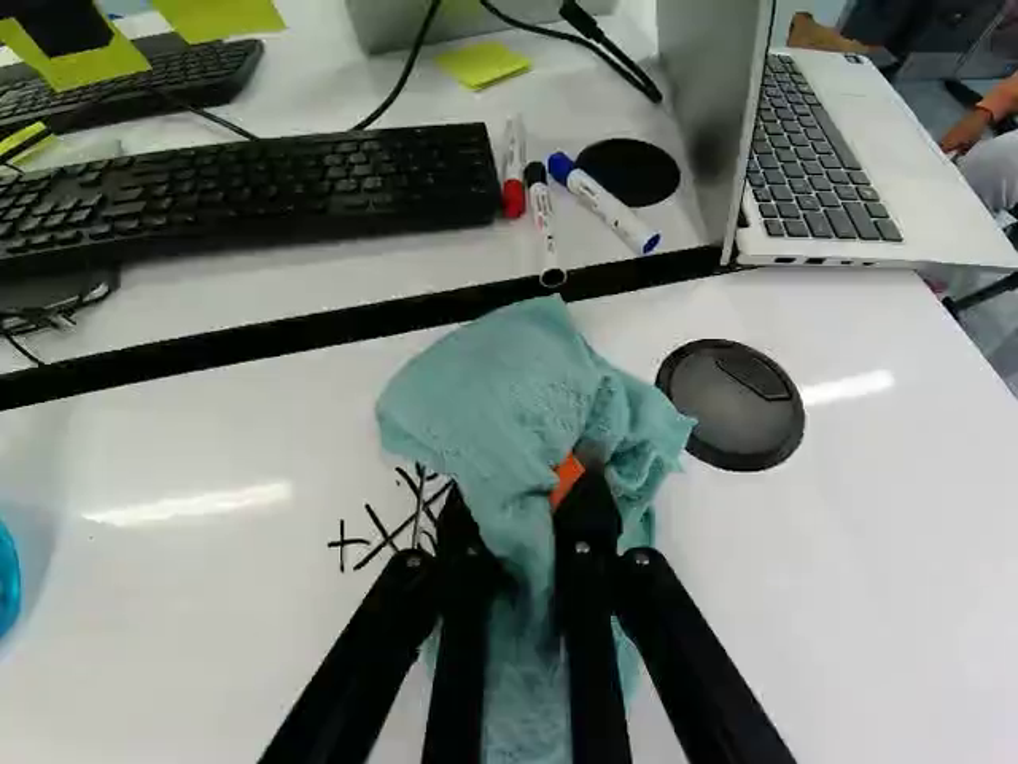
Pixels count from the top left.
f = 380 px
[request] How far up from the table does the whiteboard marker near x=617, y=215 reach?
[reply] 18 mm
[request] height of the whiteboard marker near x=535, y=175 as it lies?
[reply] 18 mm
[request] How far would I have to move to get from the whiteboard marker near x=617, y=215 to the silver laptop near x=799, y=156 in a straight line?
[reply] 177 mm
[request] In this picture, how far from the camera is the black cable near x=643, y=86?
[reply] 372 mm
